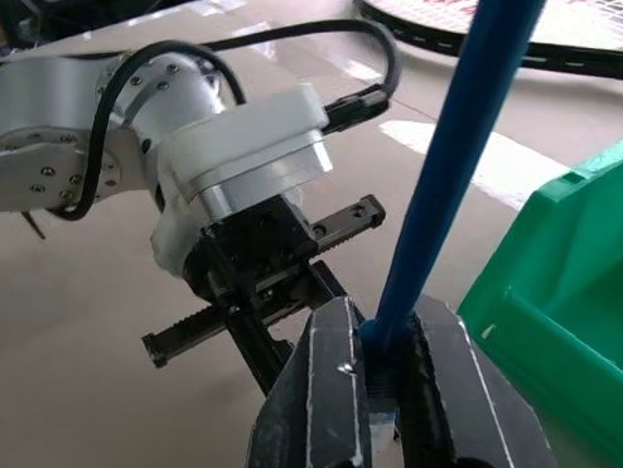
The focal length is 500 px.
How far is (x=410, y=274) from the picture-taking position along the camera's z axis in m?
0.070

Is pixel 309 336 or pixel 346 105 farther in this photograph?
pixel 346 105

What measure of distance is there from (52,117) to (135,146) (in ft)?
0.122

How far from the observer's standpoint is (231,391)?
0.228 m

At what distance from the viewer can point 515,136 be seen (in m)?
0.381

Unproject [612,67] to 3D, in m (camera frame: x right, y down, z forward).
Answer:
(0.267, -0.148, 0.437)

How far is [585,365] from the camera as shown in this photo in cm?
18.1

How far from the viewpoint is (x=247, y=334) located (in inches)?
7.35

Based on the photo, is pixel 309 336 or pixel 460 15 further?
pixel 460 15

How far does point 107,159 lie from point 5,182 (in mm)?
48

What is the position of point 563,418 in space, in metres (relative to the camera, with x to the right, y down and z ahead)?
(0.104, 0.076, 0.198)

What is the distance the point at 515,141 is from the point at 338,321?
0.339m

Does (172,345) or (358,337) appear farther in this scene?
(172,345)

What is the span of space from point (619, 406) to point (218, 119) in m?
0.173

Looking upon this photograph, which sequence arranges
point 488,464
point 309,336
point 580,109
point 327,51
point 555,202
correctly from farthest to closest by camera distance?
point 327,51 → point 580,109 → point 555,202 → point 309,336 → point 488,464

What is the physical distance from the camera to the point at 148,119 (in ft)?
0.733

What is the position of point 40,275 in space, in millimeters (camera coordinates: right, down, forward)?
(-165, 26, 306)

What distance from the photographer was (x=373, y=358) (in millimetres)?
82

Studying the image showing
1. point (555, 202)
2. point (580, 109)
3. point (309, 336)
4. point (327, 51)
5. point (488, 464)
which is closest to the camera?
point (488, 464)

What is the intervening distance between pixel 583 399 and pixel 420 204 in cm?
16.8

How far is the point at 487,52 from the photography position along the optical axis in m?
0.054

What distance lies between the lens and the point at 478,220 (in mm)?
305

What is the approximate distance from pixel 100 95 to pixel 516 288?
0.201 m
